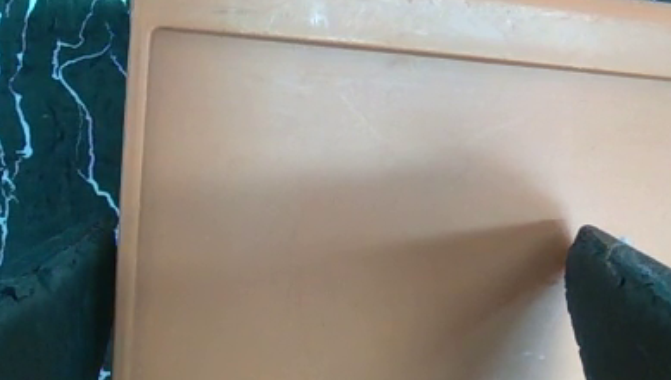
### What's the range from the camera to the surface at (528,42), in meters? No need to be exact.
0.13 m

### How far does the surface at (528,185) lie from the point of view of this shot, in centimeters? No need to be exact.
14 cm

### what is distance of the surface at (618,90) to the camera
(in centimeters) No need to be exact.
14 cm

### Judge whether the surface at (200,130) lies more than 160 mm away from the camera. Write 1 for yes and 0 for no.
0

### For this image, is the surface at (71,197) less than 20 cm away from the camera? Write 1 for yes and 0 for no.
0

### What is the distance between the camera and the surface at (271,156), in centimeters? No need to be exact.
13 cm

